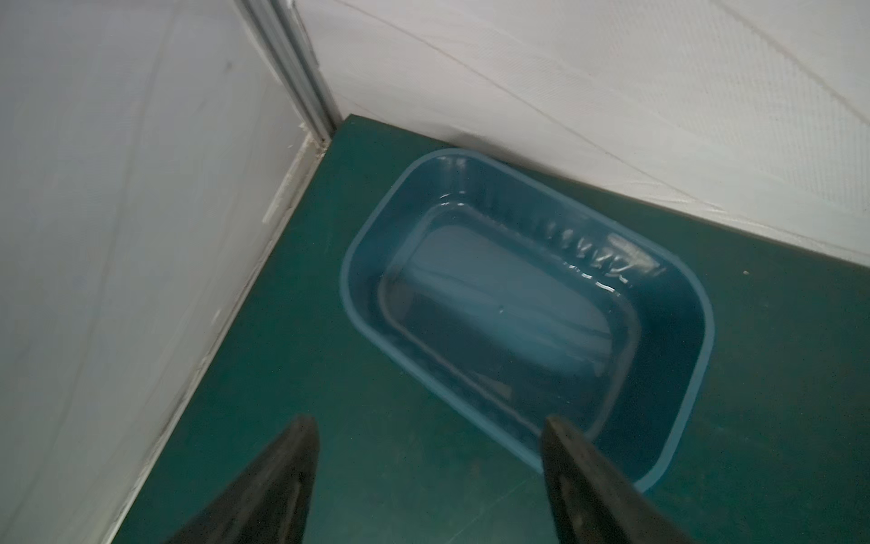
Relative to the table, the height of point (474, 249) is 0.0 inches.
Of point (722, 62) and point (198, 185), point (722, 62) is higher.
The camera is 11.0 inches above the table.
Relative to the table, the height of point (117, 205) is 4.2 inches.
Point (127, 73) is 5.7 inches above the table.
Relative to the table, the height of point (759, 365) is 0.0 inches.
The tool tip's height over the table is 6.8 inches.
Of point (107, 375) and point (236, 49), point (107, 375) is lower.
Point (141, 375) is 1.1 inches above the table.
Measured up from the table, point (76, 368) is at 3.0 inches.
